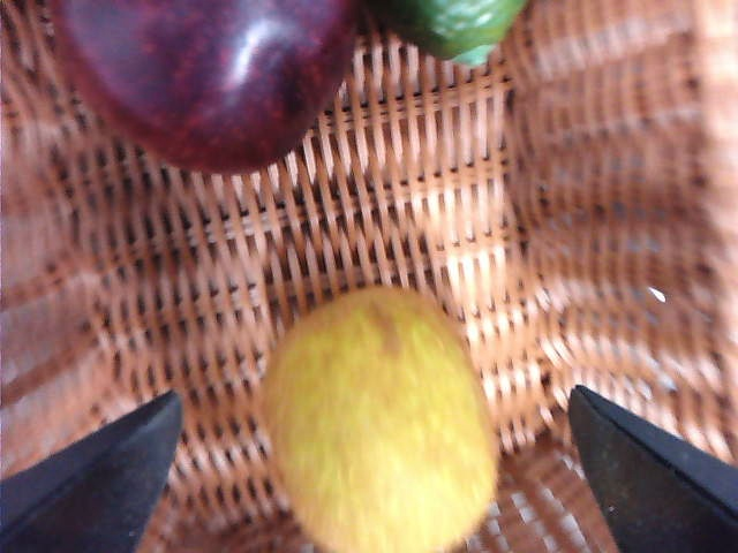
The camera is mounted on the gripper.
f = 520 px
To land the fingertips on the golden fruit, translate the gripper 0.000 m to the left, 0.001 m down and 0.005 m back.
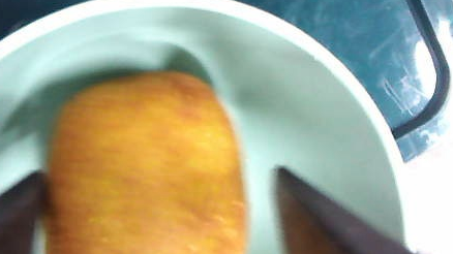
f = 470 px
To land the fingertips on the teal bowl near [338, 130], translate the gripper 0.047 m to the right, 0.011 m up and 0.008 m forward.
